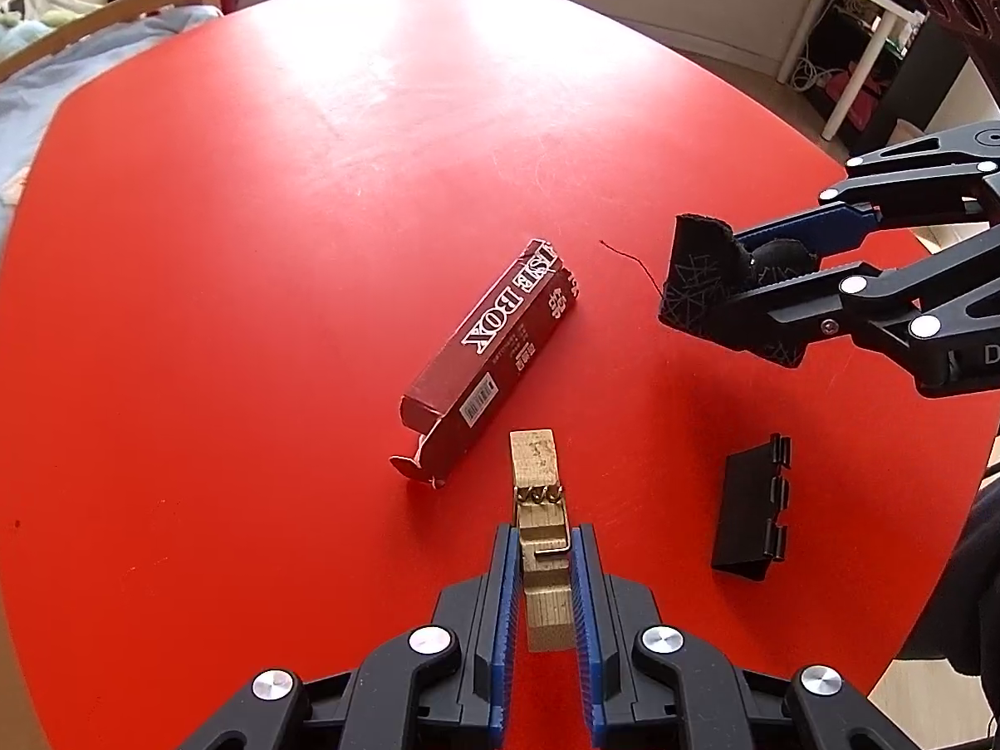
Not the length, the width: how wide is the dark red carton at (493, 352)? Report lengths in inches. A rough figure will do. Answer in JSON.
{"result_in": 1}
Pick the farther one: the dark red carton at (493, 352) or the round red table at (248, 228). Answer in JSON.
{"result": "round red table"}
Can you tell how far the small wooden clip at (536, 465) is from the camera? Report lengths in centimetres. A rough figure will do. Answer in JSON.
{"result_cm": 13}
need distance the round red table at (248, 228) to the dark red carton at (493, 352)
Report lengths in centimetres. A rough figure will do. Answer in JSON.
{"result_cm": 14}
